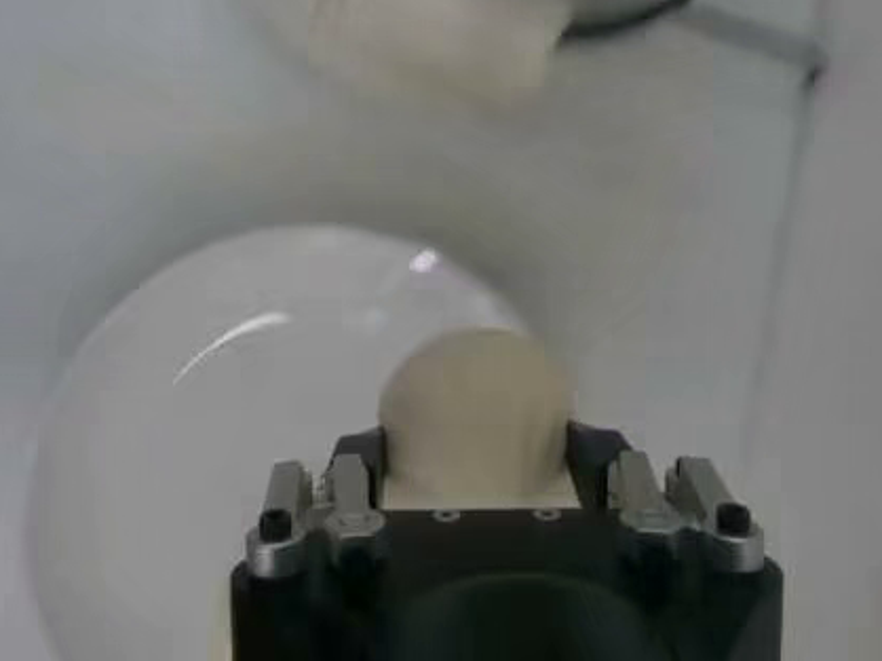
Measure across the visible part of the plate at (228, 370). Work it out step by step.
Physical size ≈ 27.6 cm
Opposite edges: (40, 607), (395, 240)
Size in pixels = √((395 − 40)² + (607 − 240)²) = 511 px
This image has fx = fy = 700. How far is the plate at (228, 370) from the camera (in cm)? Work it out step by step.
Distance = focal length × physical size ÷ size in pixels = 700 × 27.6 ÷ 511 = 37.8 cm
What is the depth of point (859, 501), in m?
0.544
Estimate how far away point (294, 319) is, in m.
0.415
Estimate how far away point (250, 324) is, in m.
0.407
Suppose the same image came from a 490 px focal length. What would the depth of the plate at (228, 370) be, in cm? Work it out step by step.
Distance = focal length × physical size ÷ size in pixels = 490 × 27.6 ÷ 511 = 26.5 cm
